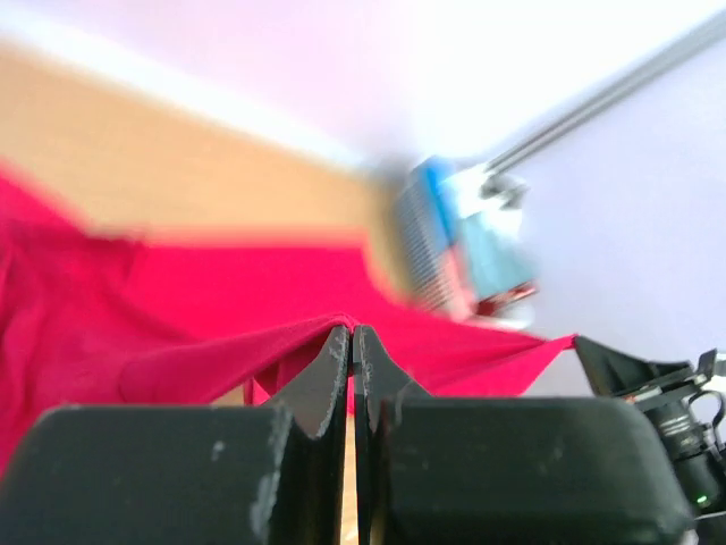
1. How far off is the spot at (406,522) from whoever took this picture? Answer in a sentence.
Seen from the camera, the spot at (406,522) lies at a depth of 31 mm.
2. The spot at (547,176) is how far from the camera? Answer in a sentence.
Seen from the camera, the spot at (547,176) lies at a depth of 938 mm.
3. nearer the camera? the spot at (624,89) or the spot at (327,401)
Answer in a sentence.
Between the spot at (624,89) and the spot at (327,401), the one closer to the camera is the spot at (327,401).
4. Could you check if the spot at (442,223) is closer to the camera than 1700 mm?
yes
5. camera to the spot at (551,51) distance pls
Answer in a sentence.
The spot at (551,51) appears at a camera distance of 740 mm.
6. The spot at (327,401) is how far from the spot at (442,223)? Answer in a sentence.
distance from the spot at (442,223) to the spot at (327,401) is roughly 750 mm
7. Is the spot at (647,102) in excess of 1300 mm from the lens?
no
